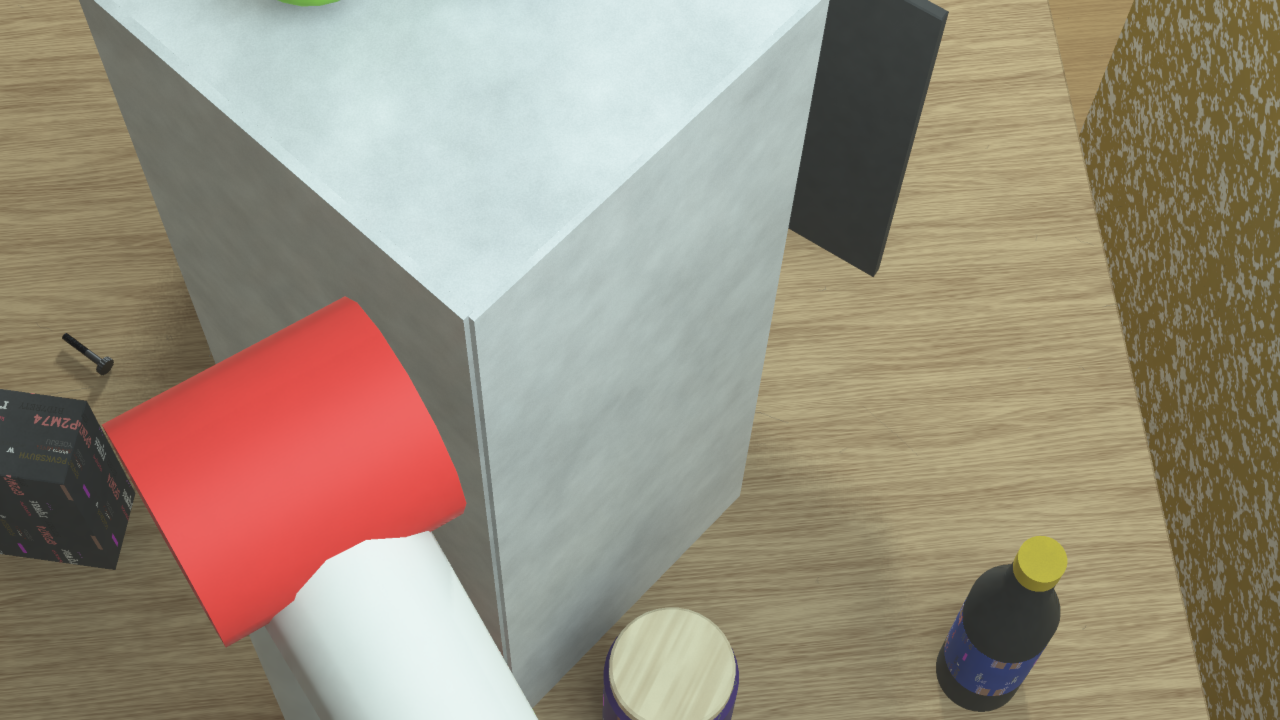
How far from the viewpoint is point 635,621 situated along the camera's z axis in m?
1.34

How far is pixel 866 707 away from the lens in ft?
4.80

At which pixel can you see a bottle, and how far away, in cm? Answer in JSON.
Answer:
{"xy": [1003, 627], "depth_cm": 132.7}

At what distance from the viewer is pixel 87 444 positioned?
1385 millimetres

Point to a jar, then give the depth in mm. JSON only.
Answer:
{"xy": [670, 669], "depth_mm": 1327}

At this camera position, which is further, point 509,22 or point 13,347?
point 13,347

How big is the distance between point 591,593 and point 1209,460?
0.71 metres

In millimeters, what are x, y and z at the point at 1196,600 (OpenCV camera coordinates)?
(506, 219, 1906)

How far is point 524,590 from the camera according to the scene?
123.5 centimetres

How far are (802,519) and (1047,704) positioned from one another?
0.22 m

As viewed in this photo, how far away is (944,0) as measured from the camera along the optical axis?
5.645ft

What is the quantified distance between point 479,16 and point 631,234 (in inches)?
4.76

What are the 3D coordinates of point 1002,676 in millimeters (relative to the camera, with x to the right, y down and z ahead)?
(240, 210, 1387)

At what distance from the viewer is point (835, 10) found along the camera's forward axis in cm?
127.9

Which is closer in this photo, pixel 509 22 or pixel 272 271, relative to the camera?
pixel 509 22

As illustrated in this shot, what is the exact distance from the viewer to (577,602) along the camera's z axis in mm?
1357

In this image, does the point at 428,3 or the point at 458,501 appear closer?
the point at 458,501

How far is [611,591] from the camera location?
1412 millimetres

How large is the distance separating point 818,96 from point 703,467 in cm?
25.5
